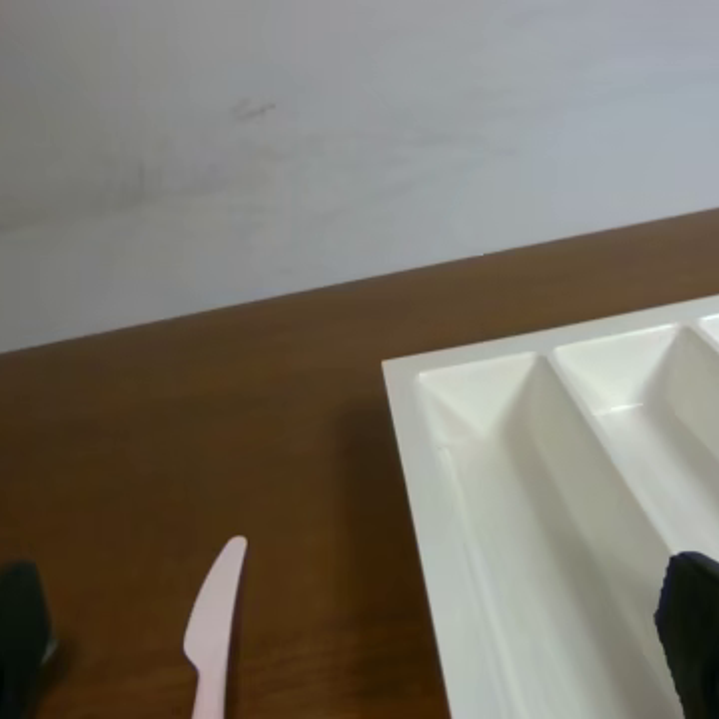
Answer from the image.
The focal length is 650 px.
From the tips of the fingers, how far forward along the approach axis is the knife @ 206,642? 140 millimetres
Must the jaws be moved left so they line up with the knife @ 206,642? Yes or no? yes
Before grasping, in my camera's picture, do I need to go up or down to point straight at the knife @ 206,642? down
